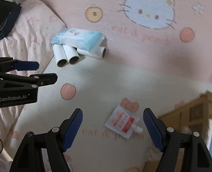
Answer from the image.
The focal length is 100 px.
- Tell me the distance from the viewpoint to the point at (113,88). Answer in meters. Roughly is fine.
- 0.31 metres
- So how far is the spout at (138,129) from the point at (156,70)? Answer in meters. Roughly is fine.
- 0.23 metres
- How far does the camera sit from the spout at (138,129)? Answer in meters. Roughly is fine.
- 0.25 metres
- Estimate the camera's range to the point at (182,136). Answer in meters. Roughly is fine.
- 0.06 metres
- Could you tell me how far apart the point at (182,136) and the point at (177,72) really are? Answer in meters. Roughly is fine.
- 0.35 metres
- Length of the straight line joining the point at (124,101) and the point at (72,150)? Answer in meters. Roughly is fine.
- 0.21 metres
